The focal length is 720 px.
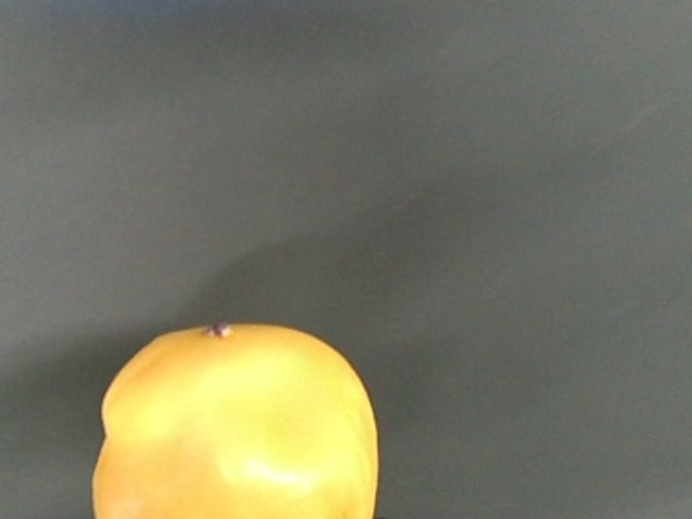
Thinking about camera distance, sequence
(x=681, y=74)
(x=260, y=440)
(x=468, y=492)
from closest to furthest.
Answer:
(x=260, y=440) → (x=681, y=74) → (x=468, y=492)

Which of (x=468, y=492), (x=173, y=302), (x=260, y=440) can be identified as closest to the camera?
(x=260, y=440)

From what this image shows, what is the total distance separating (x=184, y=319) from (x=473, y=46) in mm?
100

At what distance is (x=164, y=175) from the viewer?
0.555ft

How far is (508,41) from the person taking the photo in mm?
185

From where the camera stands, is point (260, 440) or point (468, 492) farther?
point (468, 492)

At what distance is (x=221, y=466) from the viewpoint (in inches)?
4.94

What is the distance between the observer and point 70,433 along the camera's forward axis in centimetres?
18.9

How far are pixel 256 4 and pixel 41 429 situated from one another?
0.402 ft

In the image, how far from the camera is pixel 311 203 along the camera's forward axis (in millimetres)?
185

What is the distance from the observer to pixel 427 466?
240 millimetres

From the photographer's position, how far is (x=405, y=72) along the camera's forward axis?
179mm

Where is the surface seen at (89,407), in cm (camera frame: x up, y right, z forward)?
(-4.0, -7.0, 18.7)

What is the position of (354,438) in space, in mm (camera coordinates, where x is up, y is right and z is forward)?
(-36, 2, 140)

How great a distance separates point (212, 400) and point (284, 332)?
0.02m

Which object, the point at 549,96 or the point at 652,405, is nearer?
the point at 549,96

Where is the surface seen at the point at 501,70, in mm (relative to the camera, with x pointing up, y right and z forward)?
(47, 39, 188)

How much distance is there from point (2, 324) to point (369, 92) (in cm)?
10.7

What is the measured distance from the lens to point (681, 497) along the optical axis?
0.30 metres

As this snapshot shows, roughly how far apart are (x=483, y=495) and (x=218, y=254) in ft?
0.46

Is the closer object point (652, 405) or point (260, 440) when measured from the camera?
point (260, 440)

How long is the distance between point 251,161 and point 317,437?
7.3 cm

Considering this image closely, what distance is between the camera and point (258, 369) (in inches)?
5.39
